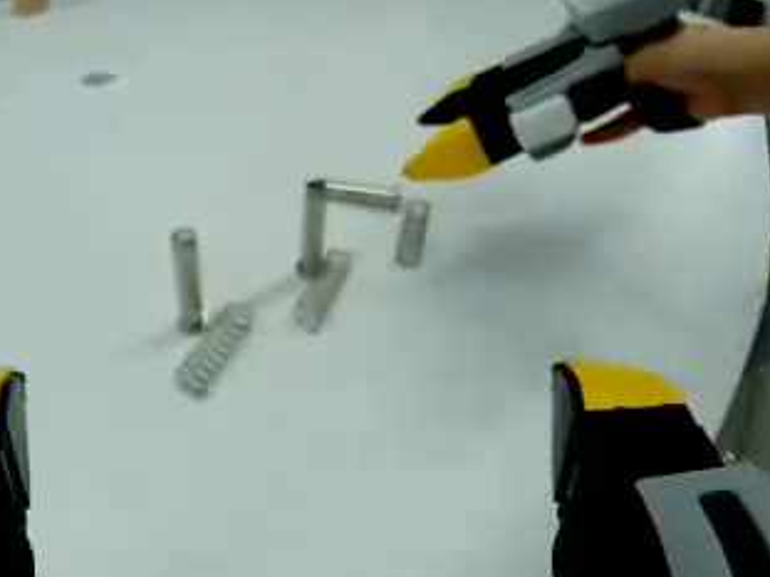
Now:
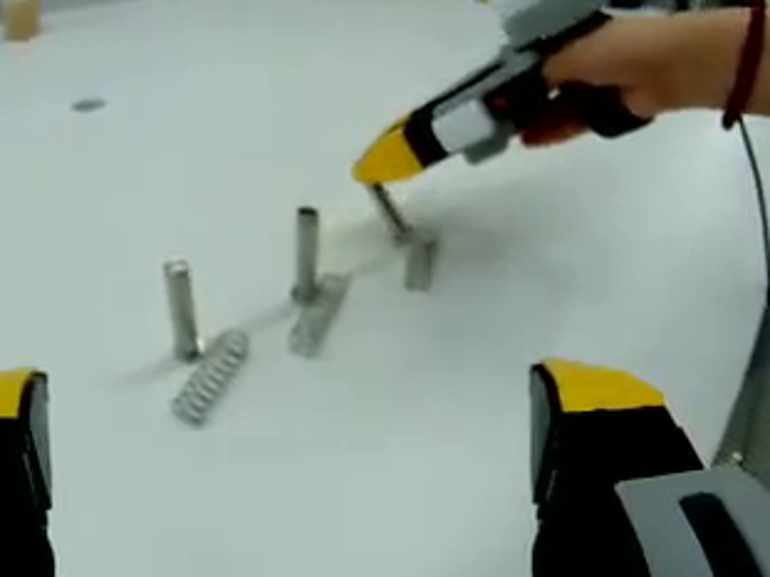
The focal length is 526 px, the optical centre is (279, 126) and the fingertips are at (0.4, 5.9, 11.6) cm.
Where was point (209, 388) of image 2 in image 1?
[213, 360]
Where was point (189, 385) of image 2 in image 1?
[192, 356]
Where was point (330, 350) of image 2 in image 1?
[334, 326]
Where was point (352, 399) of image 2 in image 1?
[357, 378]
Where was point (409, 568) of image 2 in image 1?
[415, 548]
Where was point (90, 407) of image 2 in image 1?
[92, 377]
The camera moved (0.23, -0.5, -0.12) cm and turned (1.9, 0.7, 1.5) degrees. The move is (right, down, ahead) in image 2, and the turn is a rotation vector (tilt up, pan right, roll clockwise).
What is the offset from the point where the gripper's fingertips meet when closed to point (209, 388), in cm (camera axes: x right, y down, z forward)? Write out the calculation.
In image 1: (213, 360)
Lens distortion: too large to triangulate
Depth ~ 22.4 cm
Right of the camera ~ -3.3 cm
Down from the camera ~ 12.3 cm
From the fingertips = (right, down, depth) - fingertips = (-3.3, 12.3, 22.4) - (0.4, 5.9, 11.6) = (-3.7, 6.4, 10.8) cm
Between the fingers? no
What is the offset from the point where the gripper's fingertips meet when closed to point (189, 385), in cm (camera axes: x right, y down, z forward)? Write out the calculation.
In image 1: (192, 356)
Lens distortion: too large to triangulate
Depth ~ 22.4 cm
Right of the camera ~ -4.2 cm
Down from the camera ~ 12.2 cm
From the fingertips = (right, down, depth) - fingertips = (-4.2, 12.2, 22.4) - (0.4, 5.9, 11.6) = (-4.6, 6.3, 10.8) cm
Between the fingers? no
